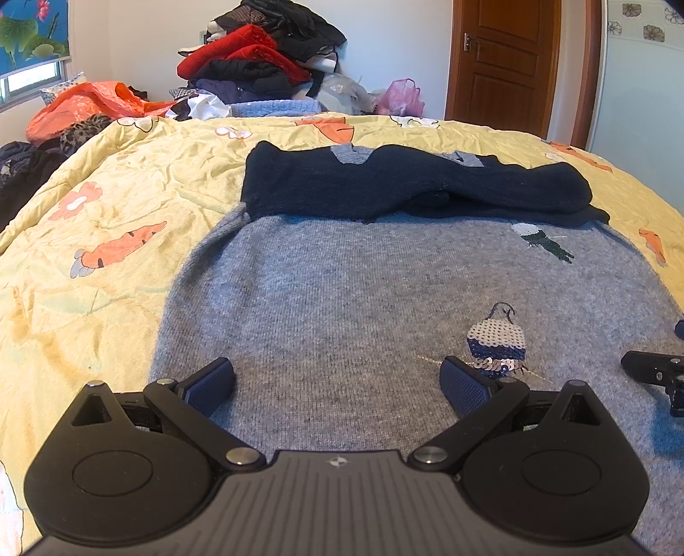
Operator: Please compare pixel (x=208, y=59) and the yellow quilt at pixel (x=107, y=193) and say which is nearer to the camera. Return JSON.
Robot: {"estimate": "yellow quilt at pixel (x=107, y=193)"}
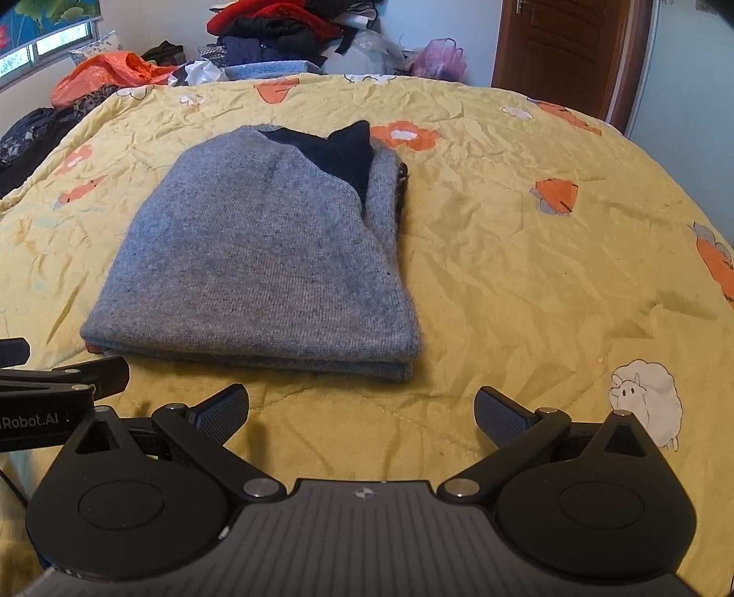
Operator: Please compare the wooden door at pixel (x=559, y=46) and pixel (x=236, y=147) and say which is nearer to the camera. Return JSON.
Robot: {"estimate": "pixel (x=236, y=147)"}
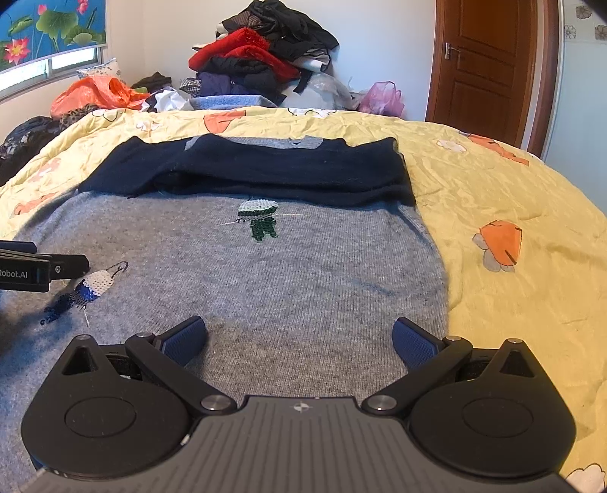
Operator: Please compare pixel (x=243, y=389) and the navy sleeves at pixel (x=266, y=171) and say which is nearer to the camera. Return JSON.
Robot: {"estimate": "pixel (x=243, y=389)"}
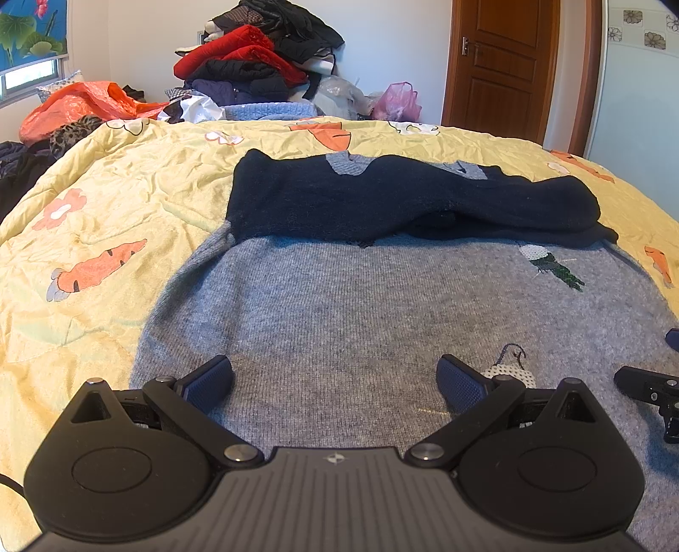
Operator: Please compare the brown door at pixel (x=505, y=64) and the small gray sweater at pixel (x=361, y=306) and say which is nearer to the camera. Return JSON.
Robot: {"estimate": "small gray sweater"}
